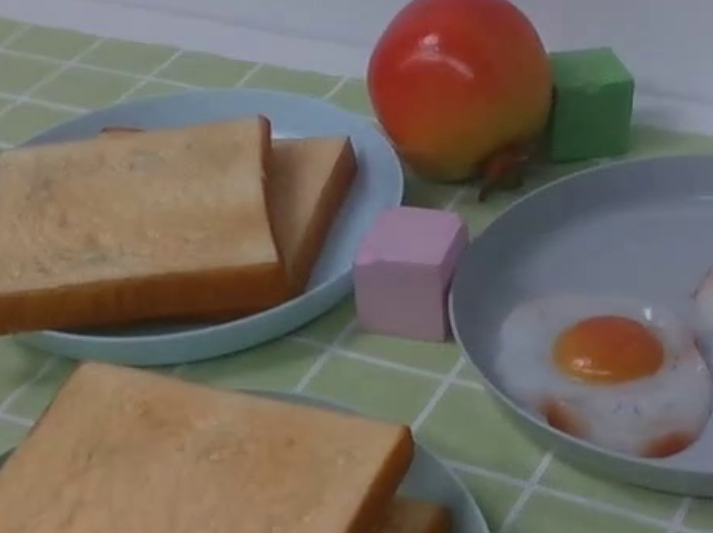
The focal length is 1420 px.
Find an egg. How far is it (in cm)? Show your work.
Position in the image: (597, 352)
Endpoints: (498, 344), (711, 397)
Size in pixels = sqrt((711 - 498)^2 + (397 - 344)^2) = 219 px
True size: about 7.7 cm
Depth = focal length * true size / size in pixels = 1420 * 7.7 / 219 = 49.9 cm
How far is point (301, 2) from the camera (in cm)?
72.3
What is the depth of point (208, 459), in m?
0.421
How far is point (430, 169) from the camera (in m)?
0.589
